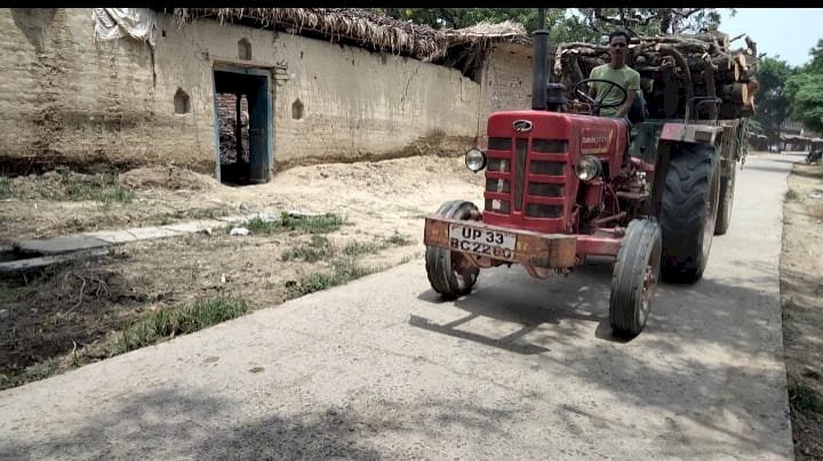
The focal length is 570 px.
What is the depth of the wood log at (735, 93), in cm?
652.0
